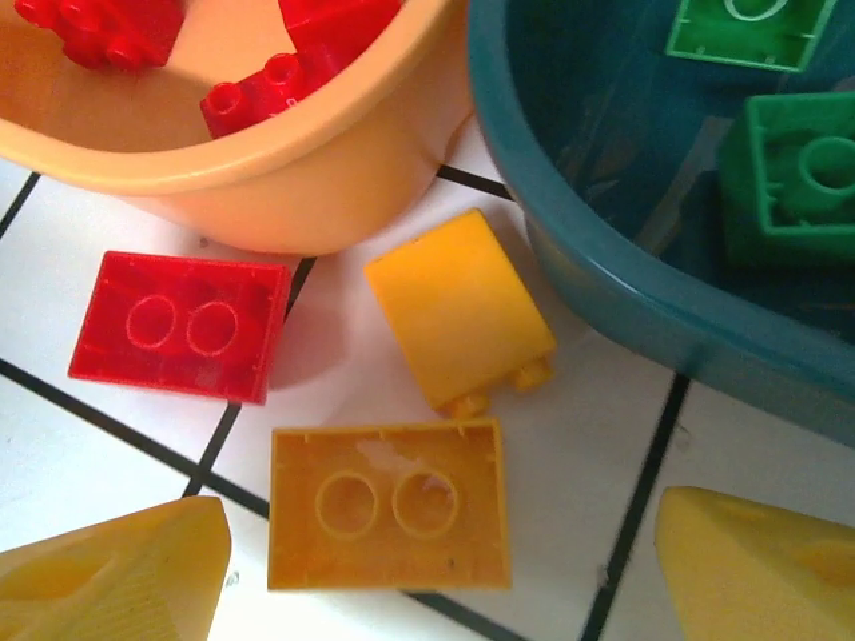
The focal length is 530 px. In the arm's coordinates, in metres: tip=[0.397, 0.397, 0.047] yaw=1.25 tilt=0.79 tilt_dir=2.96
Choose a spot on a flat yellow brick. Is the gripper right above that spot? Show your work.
Flat yellow brick: at (388, 505)
Spot straight below the gripper: (446, 518)
Offset right in the picture ≈ -0.011 m
Offset up in the picture ≈ 0.003 m
Picture right, in the arm's axes = (cos(yaw), sin(yaw)) = (cos(1.25), sin(1.25)) = (0.315, 0.949)
Picture up, in the arm's axes = (-sin(yaw), cos(yaw)) = (-0.949, 0.315)
Move = offset right × picture right + offset up × picture up = -0.011 × (0.315, 0.949) + 0.003 × (-0.949, 0.315) = (-0.006, -0.009) m
Target = tip + move = (0.397, 0.397) + (-0.006, -0.009) = (0.391, 0.388) m
Length of the move = √((-0.006)² + (-0.009)²) = 0.011 m
Lined up (within 0.02 m)? 0.011 < 0.02, so yes
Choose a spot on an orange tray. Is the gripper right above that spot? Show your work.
Orange tray: at (267, 174)
Spot straight below the gripper: (446, 518)
Offset right in the picture ≈ -0.024 m
Offset up in the picture ≈ 0.055 m
Picture right, in the arm's axes = (cos(yaw), sin(yaw)) = (cos(1.25), sin(1.25)) = (0.315, 0.949)
Picture up, in the arm's axes = (-sin(yaw), cos(yaw)) = (-0.949, 0.315)
Move = offset right × picture right + offset up × picture up = -0.024 × (0.315, 0.949) + 0.055 × (-0.949, 0.315) = (-0.060, -0.005) m
Target = tip + move = (0.397, 0.397) + (-0.060, -0.005) = (0.337, 0.392) m
Length of the move = √((-0.060)² + (-0.005)²) = 0.060 m
Lined up (within 0.02 m)? 0.060 ≥ 0.02, so no
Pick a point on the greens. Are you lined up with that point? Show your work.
Greens: at (802, 174)
Spot straight below the gripper: (446, 518)
Offset right in the picture ≈ 0.075 m
Offset up in the picture ≈ 0.065 m
Picture right, in the arm's axes = (cos(yaw), sin(yaw)) = (cos(1.25), sin(1.25)) = (0.315, 0.949)
Picture up, in the arm's axes = (-sin(yaw), cos(yaw)) = (-0.949, 0.315)
Move = offset right × picture right + offset up × picture up = 0.075 × (0.315, 0.949) + 0.065 × (-0.949, 0.315) = (-0.038, 0.092) m
Target = tip + move = (0.397, 0.397) + (-0.038, 0.092) = (0.359, 0.489) m
Length of the move = √((-0.038)² + 0.092²) = 0.100 m
Lined up (within 0.02 m)? 0.100 ≥ 0.02, so no
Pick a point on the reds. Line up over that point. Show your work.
Reds: at (100, 27)
Spot straight below the gripper: (446, 518)
Offset right in the picture ≈ -0.095 m
Offset up in the picture ≈ 0.133 m
Picture right, in the arm's axes = (cos(yaw), sin(yaw)) = (cos(1.25), sin(1.25)) = (0.315, 0.949)
Picture up, in the arm's axes = (-sin(yaw), cos(yaw)) = (-0.949, 0.315)
Move = offset right × picture right + offset up × picture up = -0.095 × (0.315, 0.949) + 0.133 × (-0.949, 0.315) = (-0.156, -0.048) m
Target = tip + move = (0.397, 0.397) + (-0.156, -0.048) = (0.241, 0.349) m
Length of the move = √((-0.156)² + (-0.048)²) = 0.163 m
Lined up before moving (within 0.02 m)? 0.163 ≥ 0.02, so no
